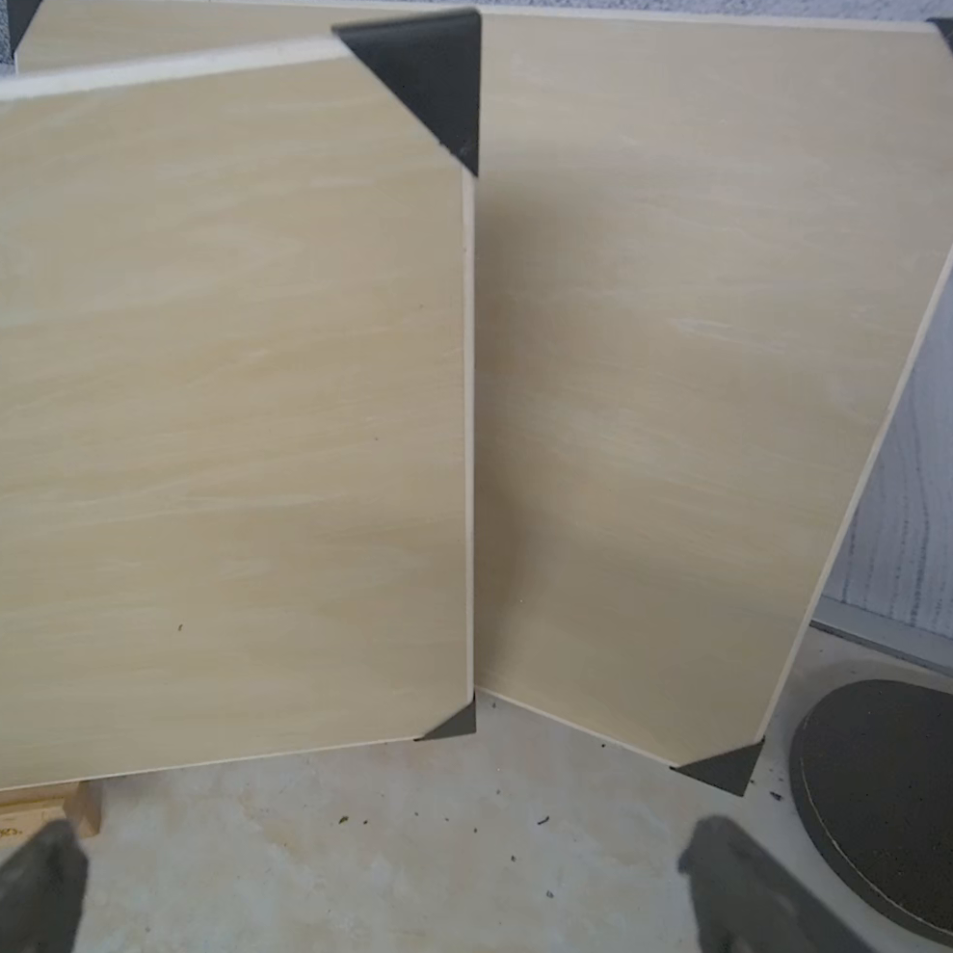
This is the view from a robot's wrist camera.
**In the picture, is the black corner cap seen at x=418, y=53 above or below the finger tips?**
above

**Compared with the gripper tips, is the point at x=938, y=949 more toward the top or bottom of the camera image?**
bottom

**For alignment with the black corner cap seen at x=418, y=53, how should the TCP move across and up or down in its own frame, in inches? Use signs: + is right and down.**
(0.2, -3.8)

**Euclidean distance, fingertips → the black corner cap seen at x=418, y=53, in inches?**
5.3

